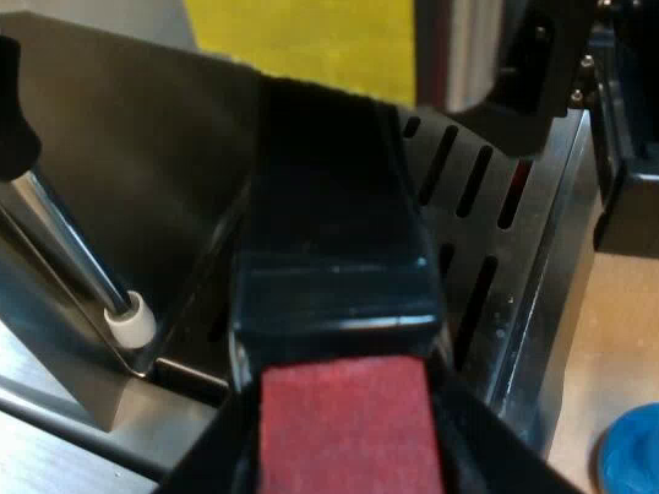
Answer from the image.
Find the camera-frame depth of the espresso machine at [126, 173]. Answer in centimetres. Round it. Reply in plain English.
Looking through the camera, the espresso machine at [126, 173] is about 22 cm away.
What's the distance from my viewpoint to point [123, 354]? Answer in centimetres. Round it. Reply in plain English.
Relative to the camera, point [123, 354] sits at a depth of 24 cm.
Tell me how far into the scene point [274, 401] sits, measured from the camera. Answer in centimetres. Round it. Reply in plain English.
The picture puts point [274, 401] at a depth of 8 cm.
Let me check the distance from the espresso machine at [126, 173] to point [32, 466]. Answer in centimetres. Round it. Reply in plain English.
The 3D distance between the espresso machine at [126, 173] and point [32, 466] comes to 10 cm.
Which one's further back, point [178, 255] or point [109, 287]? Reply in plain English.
When point [178, 255] and point [109, 287] are compared by camera distance, the farther is point [178, 255].
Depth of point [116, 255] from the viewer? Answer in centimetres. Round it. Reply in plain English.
Relative to the camera, point [116, 255] sits at a depth of 22 cm.
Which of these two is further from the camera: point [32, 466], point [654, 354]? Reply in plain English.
Comparing how far point [32, 466] and point [654, 354] are from the camera, the farther is point [654, 354].
